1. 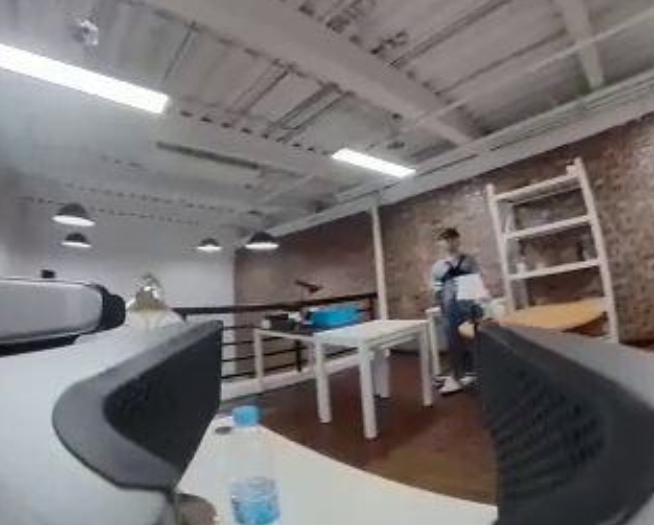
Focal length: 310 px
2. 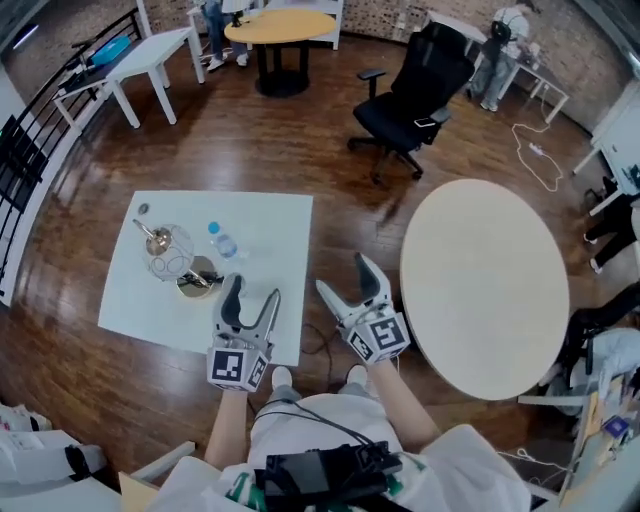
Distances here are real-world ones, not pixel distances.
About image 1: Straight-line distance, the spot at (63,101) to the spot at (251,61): 190 cm.
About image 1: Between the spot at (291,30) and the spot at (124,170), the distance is 378 cm.
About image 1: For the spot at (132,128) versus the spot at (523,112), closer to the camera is the spot at (132,128).
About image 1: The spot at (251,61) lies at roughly 229 cm from the camera.
